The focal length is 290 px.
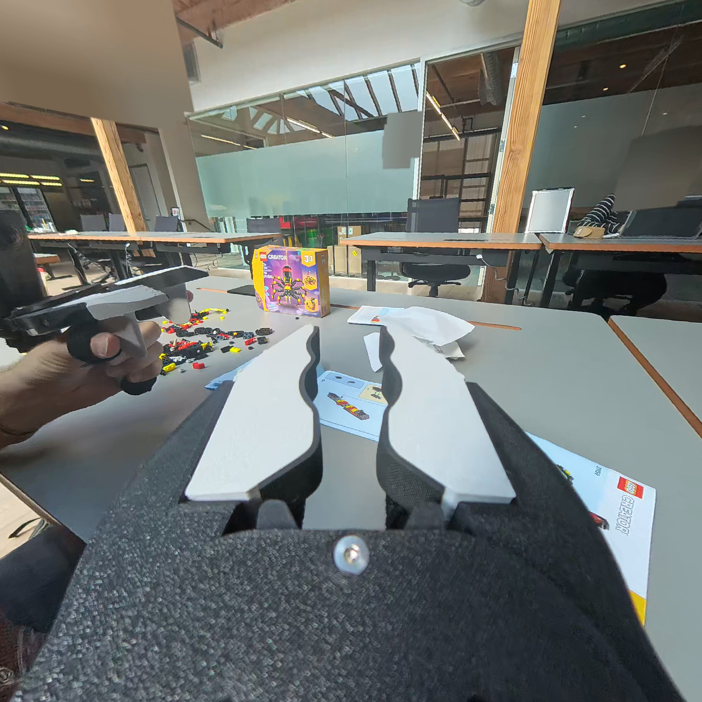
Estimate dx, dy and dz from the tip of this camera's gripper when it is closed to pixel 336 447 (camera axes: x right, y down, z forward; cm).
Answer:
(-1.4, 10.5, 14.8)

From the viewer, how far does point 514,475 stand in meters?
0.067

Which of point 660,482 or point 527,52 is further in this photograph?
point 527,52

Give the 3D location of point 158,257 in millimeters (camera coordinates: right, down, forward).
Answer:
(-2459, -1196, 3755)

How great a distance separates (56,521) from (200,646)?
29.5 cm

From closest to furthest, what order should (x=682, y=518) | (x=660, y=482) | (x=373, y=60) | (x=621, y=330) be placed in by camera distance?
(x=682, y=518), (x=660, y=482), (x=621, y=330), (x=373, y=60)

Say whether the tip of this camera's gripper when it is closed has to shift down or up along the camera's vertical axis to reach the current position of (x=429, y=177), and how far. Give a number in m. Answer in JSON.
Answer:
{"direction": "up", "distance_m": 2.126}

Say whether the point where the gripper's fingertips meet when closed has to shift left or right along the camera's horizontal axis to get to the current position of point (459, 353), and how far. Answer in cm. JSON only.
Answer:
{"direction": "right", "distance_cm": 16.3}

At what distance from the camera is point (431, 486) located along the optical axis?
2.53 inches

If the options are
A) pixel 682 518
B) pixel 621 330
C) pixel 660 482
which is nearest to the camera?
pixel 682 518

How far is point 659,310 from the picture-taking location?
9.211 feet

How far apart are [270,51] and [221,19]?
2.702 feet

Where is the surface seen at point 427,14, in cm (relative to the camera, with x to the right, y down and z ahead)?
(77.9, -340.5, 298.0)

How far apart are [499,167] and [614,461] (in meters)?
3.963

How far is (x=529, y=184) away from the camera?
10.473ft

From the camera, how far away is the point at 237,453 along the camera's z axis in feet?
0.230

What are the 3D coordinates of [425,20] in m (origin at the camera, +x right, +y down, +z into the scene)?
(0.756, -3.373, 3.007)

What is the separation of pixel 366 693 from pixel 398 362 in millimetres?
77

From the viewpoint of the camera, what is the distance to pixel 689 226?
149.8 cm

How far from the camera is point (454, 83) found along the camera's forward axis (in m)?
3.198

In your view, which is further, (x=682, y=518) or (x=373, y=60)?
(x=373, y=60)

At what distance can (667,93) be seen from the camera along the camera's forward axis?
2.567 m

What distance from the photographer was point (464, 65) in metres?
3.106

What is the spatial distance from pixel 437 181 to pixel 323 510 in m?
4.183

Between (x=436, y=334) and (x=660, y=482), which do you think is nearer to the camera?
(x=660, y=482)

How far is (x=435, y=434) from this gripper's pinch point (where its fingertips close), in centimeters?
7.8

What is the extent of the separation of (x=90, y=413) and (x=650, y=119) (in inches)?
172.28
